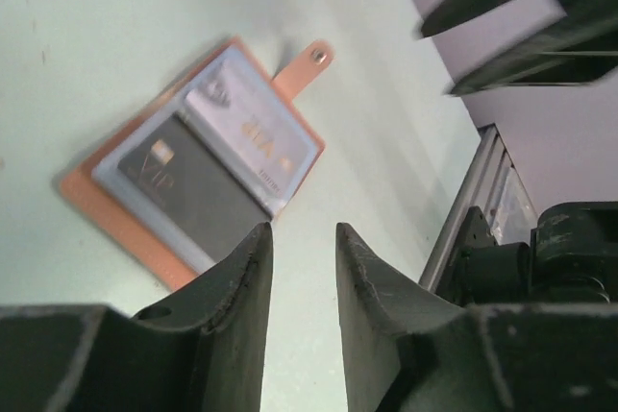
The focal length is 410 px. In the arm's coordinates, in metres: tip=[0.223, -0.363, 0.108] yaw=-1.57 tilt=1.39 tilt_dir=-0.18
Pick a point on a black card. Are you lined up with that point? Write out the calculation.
Black card: at (177, 172)
Where the gripper would land, going straight down: (182, 272)
Offset right in the image ≈ -0.013 m
Offset up in the image ≈ 0.050 m
Image right, in the arm's axes = (cos(yaw), sin(yaw)) = (cos(-1.57), sin(-1.57)) = (0.001, -1.000)
Image up, in the arm's axes = (-sin(yaw), cos(yaw)) = (1.000, 0.001)
Move = offset right * image right + offset up * image up = -0.013 * (0.001, -1.000) + 0.050 * (1.000, 0.001) = (0.050, 0.013) m
New position = tip + move = (0.223, -0.363) + (0.050, 0.013) = (0.273, -0.350) m
Distance to move = sqrt(0.050^2 + 0.013^2) = 0.052 m
Lined up (within 0.02 m)? 0.052 >= 0.02, so no
